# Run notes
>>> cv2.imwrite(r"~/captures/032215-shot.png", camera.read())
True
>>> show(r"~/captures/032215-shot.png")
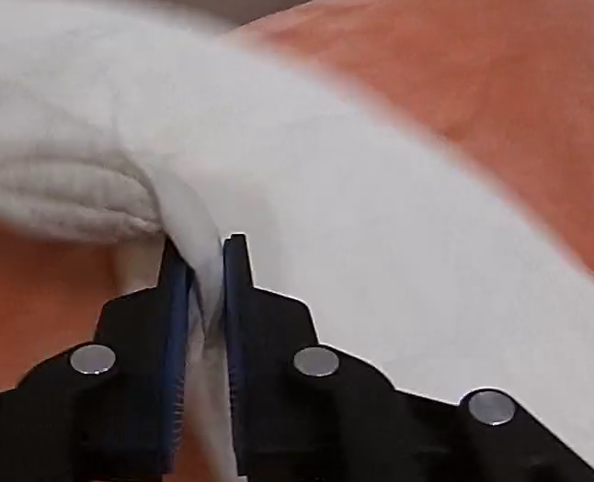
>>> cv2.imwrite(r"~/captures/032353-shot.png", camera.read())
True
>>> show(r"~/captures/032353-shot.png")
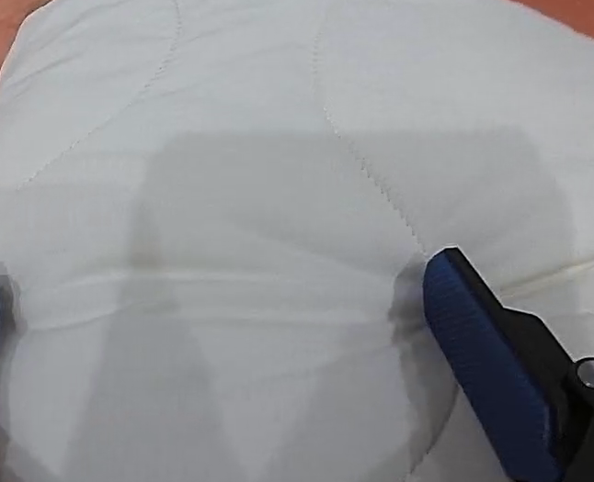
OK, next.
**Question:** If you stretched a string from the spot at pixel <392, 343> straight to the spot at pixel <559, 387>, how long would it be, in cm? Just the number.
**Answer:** 4.6

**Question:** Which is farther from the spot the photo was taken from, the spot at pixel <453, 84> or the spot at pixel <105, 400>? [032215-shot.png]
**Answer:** spot at pixel <453, 84>

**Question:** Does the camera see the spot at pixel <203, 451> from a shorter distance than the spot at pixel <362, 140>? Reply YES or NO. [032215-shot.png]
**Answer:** YES

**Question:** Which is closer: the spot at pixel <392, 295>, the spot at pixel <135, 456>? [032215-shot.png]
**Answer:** spot at pixel <135, 456>

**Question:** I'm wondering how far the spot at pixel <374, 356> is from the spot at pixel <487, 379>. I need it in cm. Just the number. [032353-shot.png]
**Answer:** 3.0

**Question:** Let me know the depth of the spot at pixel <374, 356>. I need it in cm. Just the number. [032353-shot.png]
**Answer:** 11.8

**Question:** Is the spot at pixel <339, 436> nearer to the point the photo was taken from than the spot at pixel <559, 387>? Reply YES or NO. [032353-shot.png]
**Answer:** NO

